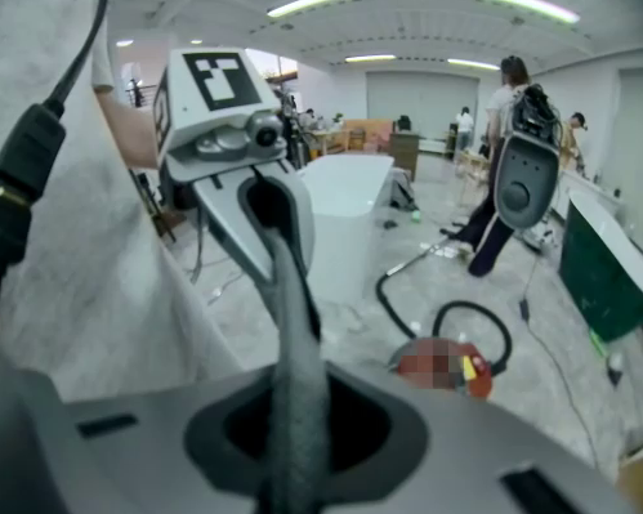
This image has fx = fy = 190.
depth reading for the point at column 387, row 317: 1.02 metres
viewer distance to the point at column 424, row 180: 3.03 metres
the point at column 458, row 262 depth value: 1.34 metres
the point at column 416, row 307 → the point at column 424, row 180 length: 2.81 metres
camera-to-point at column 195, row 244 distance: 1.84 metres
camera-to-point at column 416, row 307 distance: 1.05 metres
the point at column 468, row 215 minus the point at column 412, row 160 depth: -0.75 metres
